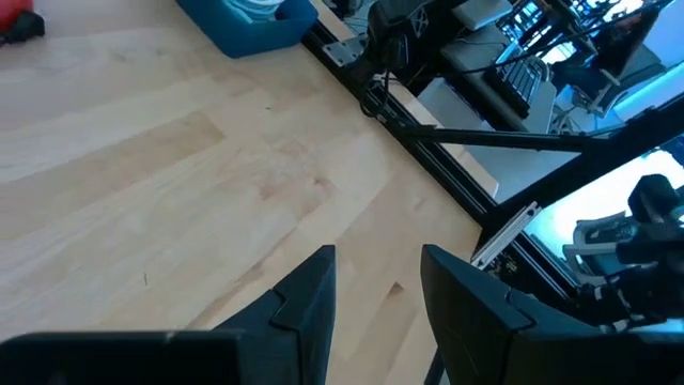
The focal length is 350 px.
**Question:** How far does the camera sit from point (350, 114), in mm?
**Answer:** 606 millimeters.

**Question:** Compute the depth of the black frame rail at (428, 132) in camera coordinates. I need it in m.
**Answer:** 0.617 meters.

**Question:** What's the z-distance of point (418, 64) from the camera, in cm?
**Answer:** 90.9 centimeters.

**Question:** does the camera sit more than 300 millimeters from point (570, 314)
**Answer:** Yes.

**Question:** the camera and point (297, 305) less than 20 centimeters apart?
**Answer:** Yes.

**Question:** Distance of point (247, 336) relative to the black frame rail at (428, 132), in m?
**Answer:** 0.615 meters.

